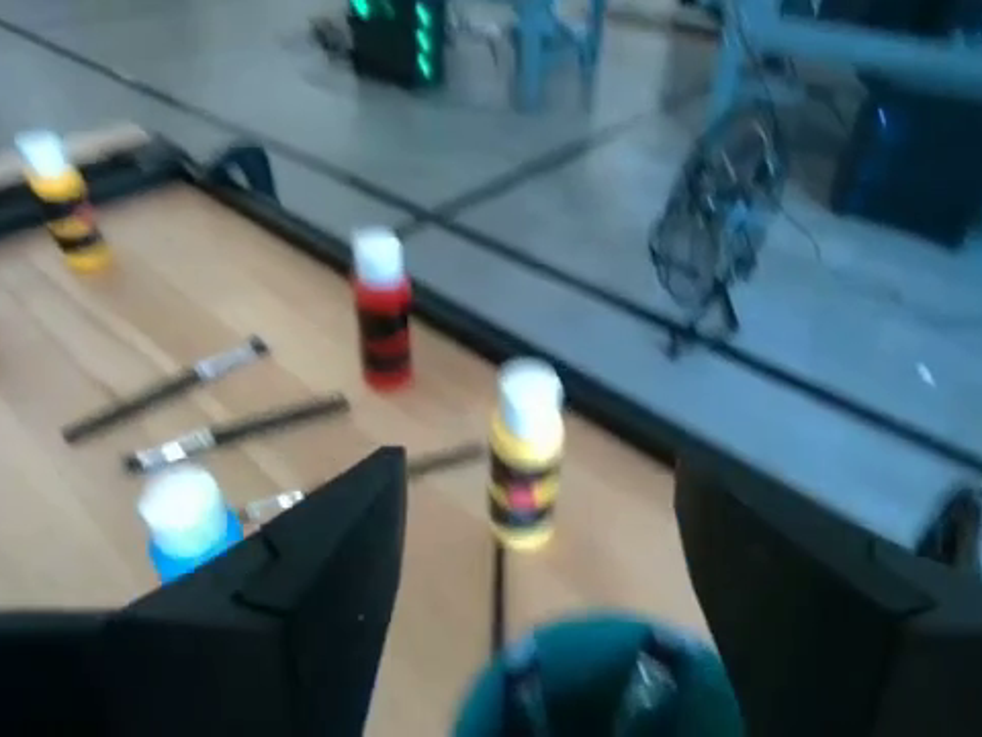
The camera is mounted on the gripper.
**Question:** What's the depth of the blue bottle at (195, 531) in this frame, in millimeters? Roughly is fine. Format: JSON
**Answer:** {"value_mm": 237}

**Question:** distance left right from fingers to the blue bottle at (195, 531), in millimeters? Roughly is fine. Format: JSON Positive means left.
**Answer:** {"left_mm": 115}

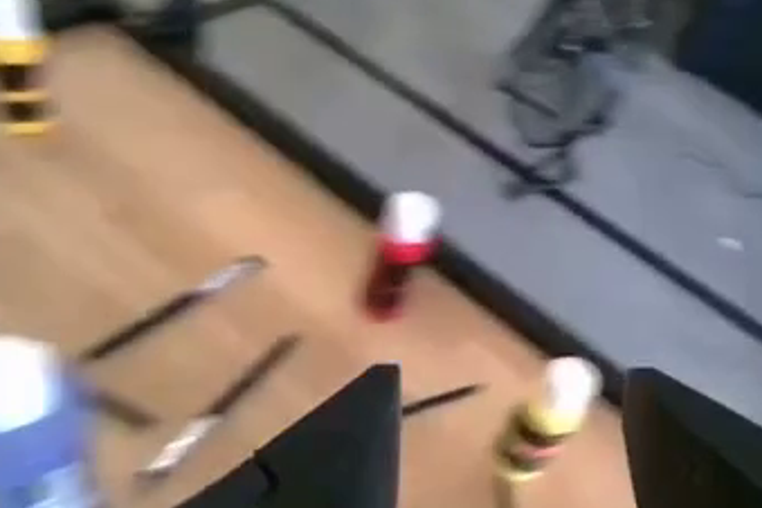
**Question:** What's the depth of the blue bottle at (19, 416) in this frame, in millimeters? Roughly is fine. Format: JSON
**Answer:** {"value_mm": 258}

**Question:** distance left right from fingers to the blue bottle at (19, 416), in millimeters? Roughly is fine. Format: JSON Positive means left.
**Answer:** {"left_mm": 165}

